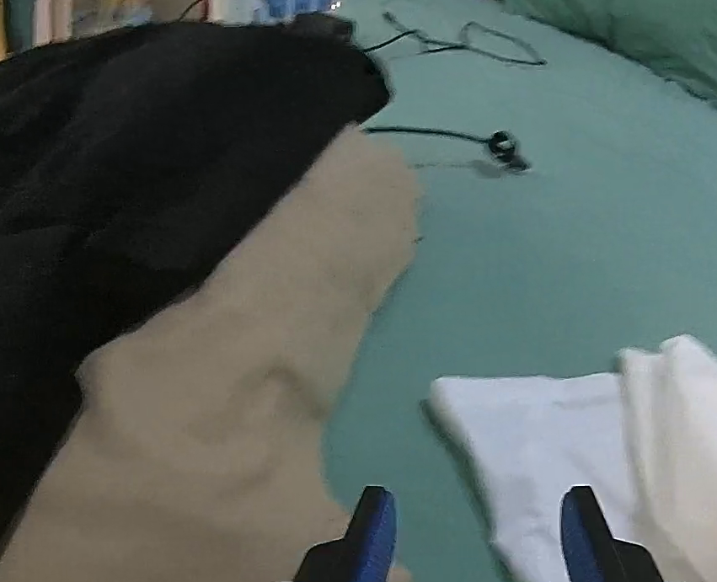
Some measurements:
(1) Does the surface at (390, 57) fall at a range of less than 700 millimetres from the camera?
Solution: Yes.
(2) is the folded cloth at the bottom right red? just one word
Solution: white
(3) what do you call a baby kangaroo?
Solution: a joey
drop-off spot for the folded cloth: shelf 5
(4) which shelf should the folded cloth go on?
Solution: shelf 5
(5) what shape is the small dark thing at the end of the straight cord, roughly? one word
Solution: round
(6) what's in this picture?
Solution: a gripper is over a green surface with black, tan and white fabric on it, plus some dark cords toward the back.
